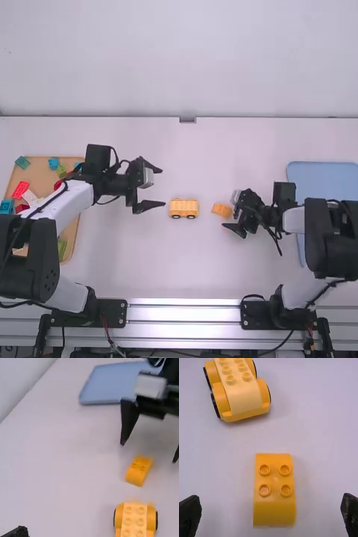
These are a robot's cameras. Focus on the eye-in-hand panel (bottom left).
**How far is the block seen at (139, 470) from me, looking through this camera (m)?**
It's roughly 0.305 meters from the lens.

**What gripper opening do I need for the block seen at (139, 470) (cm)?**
My estimate is 3.4 centimeters.

